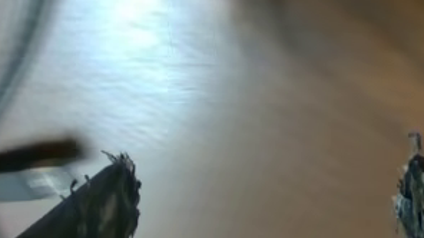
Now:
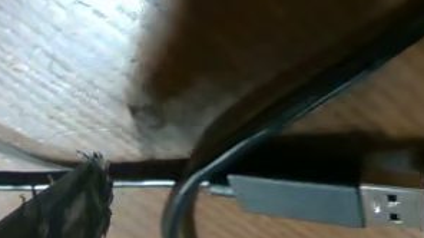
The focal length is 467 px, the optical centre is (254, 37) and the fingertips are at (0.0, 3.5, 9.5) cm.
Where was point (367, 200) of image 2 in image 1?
[26, 179]
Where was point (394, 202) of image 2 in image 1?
[42, 178]
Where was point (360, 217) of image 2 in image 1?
[27, 192]
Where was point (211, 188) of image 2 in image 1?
out of view
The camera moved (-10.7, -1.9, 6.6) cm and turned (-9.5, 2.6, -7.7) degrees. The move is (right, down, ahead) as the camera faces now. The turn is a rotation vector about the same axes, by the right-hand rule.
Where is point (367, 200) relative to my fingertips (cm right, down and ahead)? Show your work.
Same point in image 1: (26, 179)
Lens distortion: small
Corrected for the turn = (26, 179) rotated by (9.5, -2.6, 7.7) degrees = (-5, 68)
Disparity in x = -5 - 367 = -372 px
Pixels from centre = -5 - 254 = -259 px
Depth = (focal length * move right - pixels from centre * move ahead) / disparity = (467 * (-10.7) - (-259) * 6.6) / (-372) = (-4996.9 - (-1709.4)) / (-372) = -3287.5 / (-372) = 8.8 cm
Right of the camera = (x - centre x) * depth / focal length = (367 - 254) * 8.8 / 467 = 2.1 cm
Down from the camera = (y - centre y) * depth / focal length = (200 - 37) * 8.8 / 467 = 3.1 cm
Offset = (right, down, depth) - fingertips = (2.1, 3.1, 8.8) - (0.0, 3.5, 9.5) = (2.1, -0.4, -0.7) cm
If I closed now, would that point be between the fingertips? maybe
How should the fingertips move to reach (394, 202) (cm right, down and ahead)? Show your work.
Same point in image 1: (42, 178)
Lens distortion: small
Corrected for the turn = (42, 178) rotated by (9.5, -2.6, 7.7) degrees = (11, 69)
Disparity in x = 11 - 394 = -383 px
Pixels from centre = 11 - 254 = -243 px
Depth = (focal length * move right - pixels from centre * move ahead) / disparity = (467 * (-10.7) - (-243) * 6.6) / (-383) = (-4996.9 - (-1603.8)) / (-383) = -3393.1 / (-383) = 8.9 cm
Right of the camera = (x - centre x) * depth / focal length = (394 - 254) * 8.9 / 467 = 2.7 cm
Down from the camera = (y - centre y) * depth / focal length = (202 - 37) * 8.9 / 467 = 3.1 cm
Offset = (right, down, depth) - fingertips = (2.7, 3.1, 8.9) - (0.0, 3.5, 9.5) = (2.7, -0.4, -0.6) cm
If I closed now, would that point be between the fingertips? maybe
